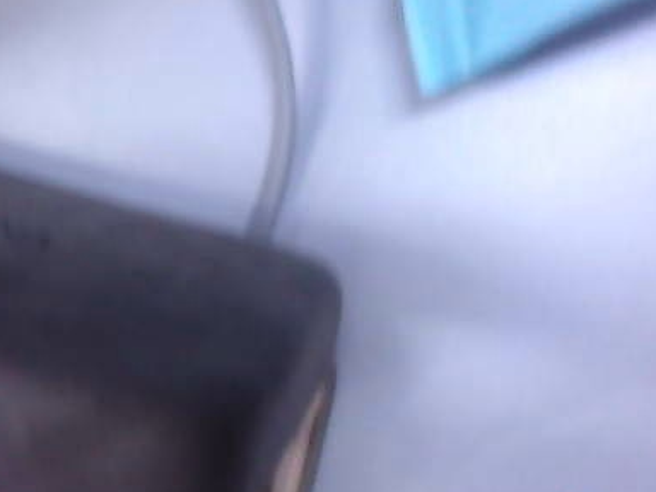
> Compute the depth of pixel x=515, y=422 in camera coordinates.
5.9 inches
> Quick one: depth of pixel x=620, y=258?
5.8 inches
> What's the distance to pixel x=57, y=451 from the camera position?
2.9 inches
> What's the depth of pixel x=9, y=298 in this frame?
3.4 inches
